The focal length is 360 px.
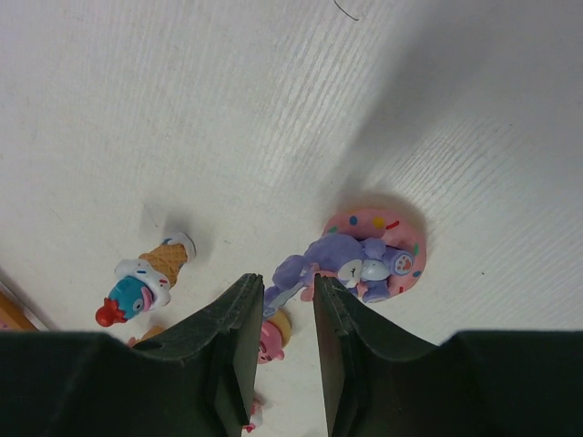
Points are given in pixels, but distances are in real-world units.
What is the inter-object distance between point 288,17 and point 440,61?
0.074 meters

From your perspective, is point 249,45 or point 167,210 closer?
point 249,45

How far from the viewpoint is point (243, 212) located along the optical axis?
0.783ft

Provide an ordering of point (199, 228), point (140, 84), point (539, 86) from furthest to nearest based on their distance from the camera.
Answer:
point (199, 228)
point (140, 84)
point (539, 86)

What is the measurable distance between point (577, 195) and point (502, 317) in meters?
0.087

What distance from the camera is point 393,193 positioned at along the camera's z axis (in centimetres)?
20.0

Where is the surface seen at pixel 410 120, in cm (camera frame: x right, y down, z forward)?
(6.0, -4.8, 17.7)

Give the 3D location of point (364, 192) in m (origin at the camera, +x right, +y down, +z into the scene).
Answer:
(0.043, -0.014, 0.205)

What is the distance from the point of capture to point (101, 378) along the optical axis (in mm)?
33

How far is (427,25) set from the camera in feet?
0.509

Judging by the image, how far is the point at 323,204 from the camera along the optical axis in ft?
0.710

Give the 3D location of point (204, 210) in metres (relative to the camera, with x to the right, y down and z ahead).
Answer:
(-0.059, -0.004, 0.248)

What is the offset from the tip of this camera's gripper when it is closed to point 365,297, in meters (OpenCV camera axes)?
(0.046, 0.026, 0.052)

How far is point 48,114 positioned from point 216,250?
0.492 ft

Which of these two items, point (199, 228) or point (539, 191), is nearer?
point (539, 191)

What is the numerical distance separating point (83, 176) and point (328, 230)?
0.628 ft

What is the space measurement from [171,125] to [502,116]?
0.592 ft

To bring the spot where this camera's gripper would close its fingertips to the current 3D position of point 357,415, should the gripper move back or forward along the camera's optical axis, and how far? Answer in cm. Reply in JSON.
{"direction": "back", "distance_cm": 9.0}

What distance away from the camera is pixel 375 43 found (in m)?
0.165

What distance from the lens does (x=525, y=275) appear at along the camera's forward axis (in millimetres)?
200

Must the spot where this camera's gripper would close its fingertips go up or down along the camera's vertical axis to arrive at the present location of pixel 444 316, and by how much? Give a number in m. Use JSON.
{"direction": "down", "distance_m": 0.046}

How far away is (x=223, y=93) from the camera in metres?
0.200

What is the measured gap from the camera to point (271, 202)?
22.8cm

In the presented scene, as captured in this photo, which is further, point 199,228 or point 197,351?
point 199,228

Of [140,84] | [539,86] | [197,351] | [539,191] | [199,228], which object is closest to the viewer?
[197,351]

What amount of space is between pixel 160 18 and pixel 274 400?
32.7 cm

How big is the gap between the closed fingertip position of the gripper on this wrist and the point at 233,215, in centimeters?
10.2
